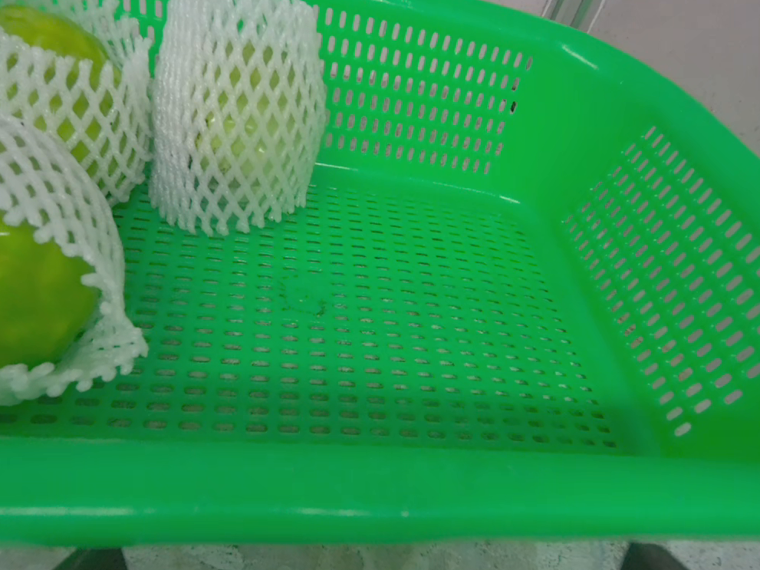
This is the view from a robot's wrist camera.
> Can you tell me the distance from the gripper's fingers to the green basket near x=551, y=331, in millimeters?
182 mm
